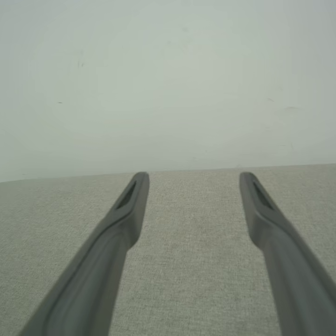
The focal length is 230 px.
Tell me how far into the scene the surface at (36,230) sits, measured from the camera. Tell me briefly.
The camera depth at the surface at (36,230) is 37.8 cm.
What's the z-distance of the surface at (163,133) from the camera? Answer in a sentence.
From the viewpoint of this photo, the surface at (163,133) is 67.4 cm away.
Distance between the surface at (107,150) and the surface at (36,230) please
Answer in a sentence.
Between the surface at (107,150) and the surface at (36,230), the distance is 40.3 cm.
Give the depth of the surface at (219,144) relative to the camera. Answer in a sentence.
In camera coordinates, the surface at (219,144) has a depth of 64.3 cm.
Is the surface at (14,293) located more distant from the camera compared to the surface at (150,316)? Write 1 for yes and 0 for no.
1
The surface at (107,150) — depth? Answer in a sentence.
The distance from the camera to the surface at (107,150) comes out to 74.9 cm.
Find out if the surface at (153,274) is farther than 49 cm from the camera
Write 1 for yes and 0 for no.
0
